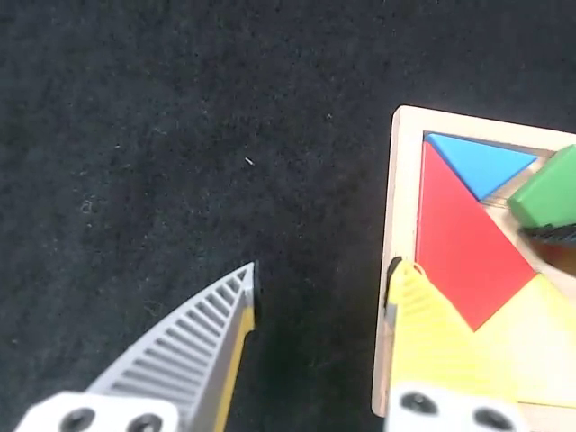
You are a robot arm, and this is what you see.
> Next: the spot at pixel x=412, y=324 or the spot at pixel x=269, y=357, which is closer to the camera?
The spot at pixel x=412, y=324 is closer.
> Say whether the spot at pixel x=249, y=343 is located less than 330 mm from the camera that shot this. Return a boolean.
true
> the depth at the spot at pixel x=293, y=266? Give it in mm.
I'd estimate 160 mm.
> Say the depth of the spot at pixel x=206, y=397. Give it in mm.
Its depth is about 83 mm.
